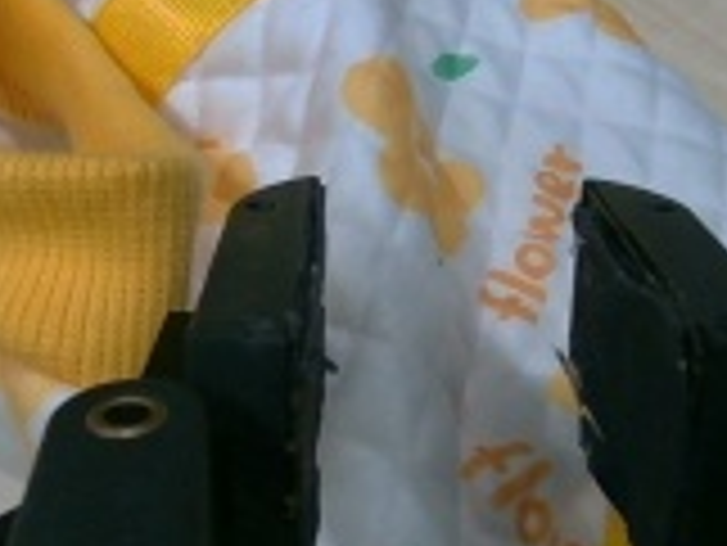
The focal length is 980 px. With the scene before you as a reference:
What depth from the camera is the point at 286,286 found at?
7.7cm

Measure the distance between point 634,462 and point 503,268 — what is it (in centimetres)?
5.6

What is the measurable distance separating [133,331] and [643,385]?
4.7 cm

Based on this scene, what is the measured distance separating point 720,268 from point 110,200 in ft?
0.179

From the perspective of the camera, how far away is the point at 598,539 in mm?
137

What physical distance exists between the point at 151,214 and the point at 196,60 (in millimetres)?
60

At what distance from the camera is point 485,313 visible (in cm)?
13.7

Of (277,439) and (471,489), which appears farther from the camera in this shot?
(471,489)

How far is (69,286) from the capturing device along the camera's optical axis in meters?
0.091

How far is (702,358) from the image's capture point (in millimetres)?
74

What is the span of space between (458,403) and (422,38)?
0.184 ft

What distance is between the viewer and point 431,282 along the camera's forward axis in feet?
0.442

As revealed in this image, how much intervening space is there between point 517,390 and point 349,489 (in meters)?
0.026

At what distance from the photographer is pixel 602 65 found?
15.0cm

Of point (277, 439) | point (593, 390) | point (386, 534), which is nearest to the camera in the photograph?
point (277, 439)

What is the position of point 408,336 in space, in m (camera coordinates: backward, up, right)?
(-0.132, -0.008, 0.006)

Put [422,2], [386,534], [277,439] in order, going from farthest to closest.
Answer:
[422,2] > [386,534] > [277,439]

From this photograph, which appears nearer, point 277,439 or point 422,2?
point 277,439

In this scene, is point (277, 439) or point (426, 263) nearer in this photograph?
point (277, 439)

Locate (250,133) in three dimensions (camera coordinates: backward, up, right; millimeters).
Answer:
(-142, 21, -16)

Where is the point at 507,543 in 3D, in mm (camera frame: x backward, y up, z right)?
(-134, -36, 19)

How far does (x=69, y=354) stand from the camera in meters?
0.094

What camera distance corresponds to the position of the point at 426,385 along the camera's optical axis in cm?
13.2
